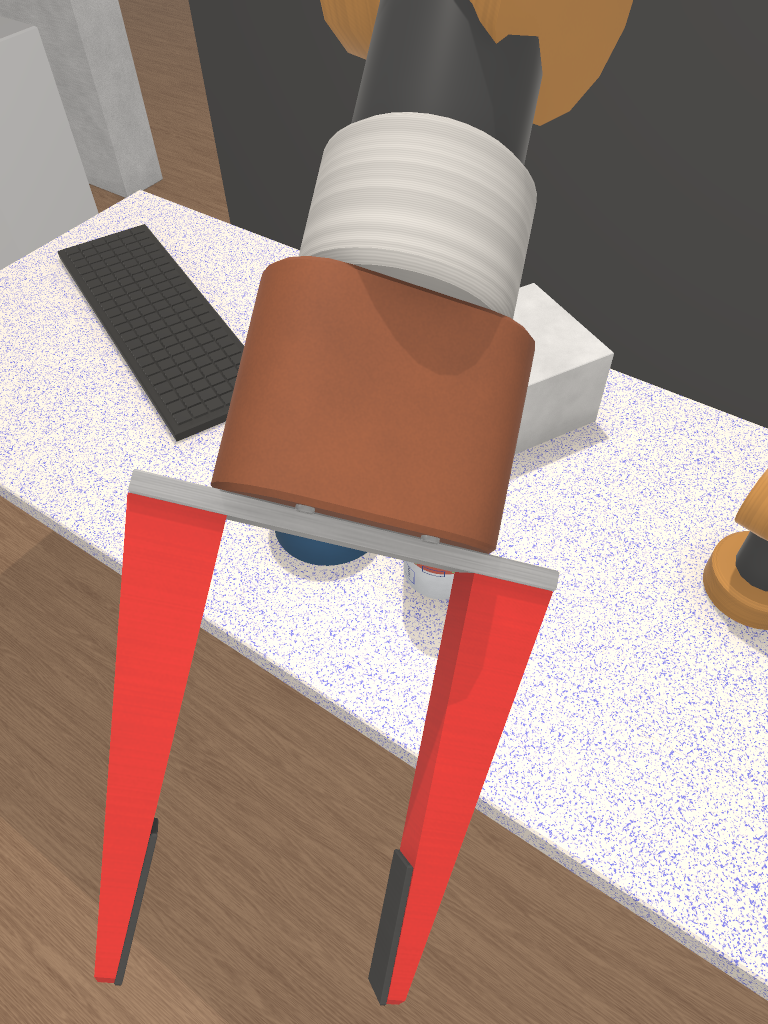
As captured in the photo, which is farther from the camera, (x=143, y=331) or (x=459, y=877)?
(x=459, y=877)

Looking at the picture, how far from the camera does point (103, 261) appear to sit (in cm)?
103.4

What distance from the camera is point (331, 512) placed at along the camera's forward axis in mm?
190

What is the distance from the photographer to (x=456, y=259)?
7.43 inches

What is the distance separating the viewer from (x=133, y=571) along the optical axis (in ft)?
0.613

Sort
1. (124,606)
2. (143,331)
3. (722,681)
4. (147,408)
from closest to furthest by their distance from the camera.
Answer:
(124,606) < (722,681) < (147,408) < (143,331)

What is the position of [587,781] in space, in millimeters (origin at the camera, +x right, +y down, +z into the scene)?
(158, 209, 584)

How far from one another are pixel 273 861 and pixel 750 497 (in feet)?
2.859

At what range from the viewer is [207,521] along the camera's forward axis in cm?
19.2

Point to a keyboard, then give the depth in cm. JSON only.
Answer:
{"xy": [159, 327], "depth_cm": 93.2}

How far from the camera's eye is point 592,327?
109.4 cm

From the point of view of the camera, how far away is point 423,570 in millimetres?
658

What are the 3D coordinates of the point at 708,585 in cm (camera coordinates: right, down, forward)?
(29.4, 6.7, 68.2)

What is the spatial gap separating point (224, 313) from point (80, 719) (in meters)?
0.737

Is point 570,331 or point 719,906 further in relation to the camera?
point 570,331

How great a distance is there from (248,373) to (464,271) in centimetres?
6.1

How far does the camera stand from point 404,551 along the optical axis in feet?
0.669

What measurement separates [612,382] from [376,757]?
70.1 cm
